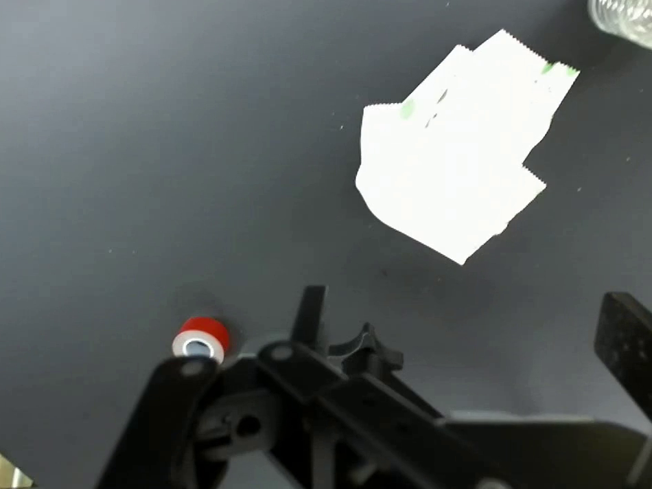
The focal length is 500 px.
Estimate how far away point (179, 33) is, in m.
0.398
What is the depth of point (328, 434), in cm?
9.3
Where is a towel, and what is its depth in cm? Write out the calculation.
Position in the image: (458, 152)
Edges: (406, 235), (514, 39)
Apparent span = √((514 - 406)² + (235 - 39)²) = 224 px
True span ≈ 18.6 cm
Distance from the camera = focal length × true span / apparent span = 500 × 18.6 / 224 = 41.5 cm
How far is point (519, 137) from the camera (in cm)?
42.4
